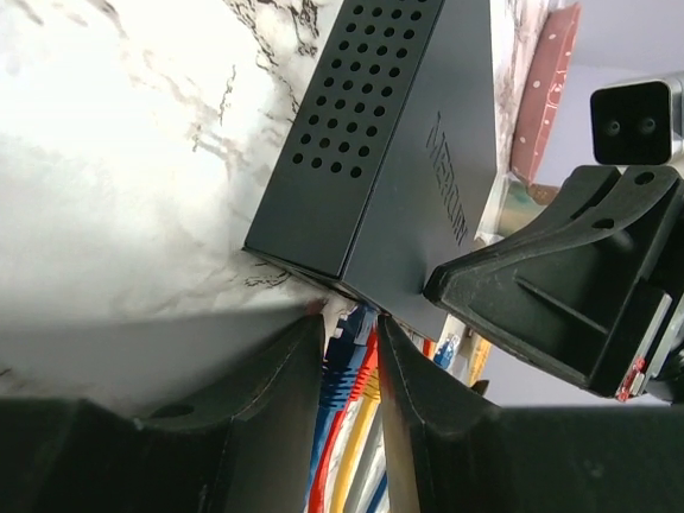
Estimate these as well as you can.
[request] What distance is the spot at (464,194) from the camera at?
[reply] 0.19 m
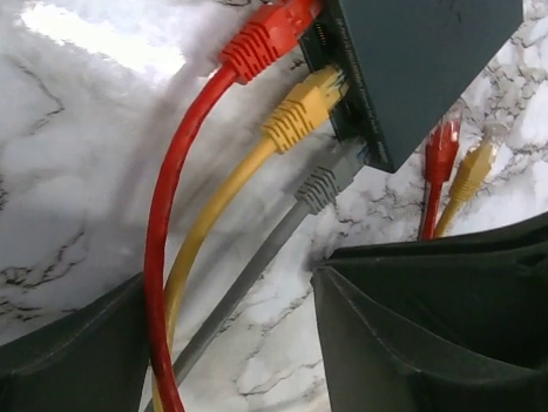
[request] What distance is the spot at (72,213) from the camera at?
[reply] 0.13 m
